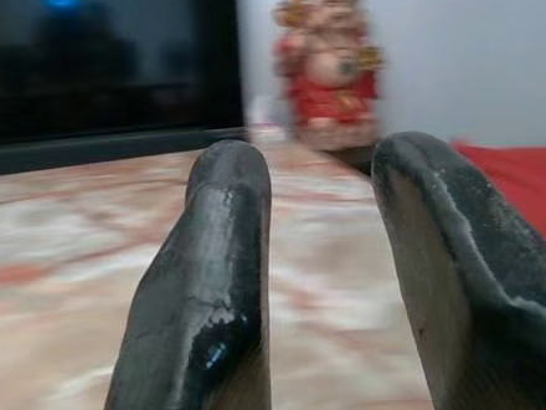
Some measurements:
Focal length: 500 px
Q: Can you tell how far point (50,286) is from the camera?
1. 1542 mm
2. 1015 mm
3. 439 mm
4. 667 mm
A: 3. 439 mm
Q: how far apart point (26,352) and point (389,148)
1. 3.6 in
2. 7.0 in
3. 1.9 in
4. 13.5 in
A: 4. 13.5 in
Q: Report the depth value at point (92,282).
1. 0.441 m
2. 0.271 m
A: 1. 0.441 m
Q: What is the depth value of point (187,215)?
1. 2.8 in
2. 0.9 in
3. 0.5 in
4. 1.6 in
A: 1. 2.8 in
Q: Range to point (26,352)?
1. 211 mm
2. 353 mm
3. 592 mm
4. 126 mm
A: 2. 353 mm
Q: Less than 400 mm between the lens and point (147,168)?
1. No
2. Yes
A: 1. No
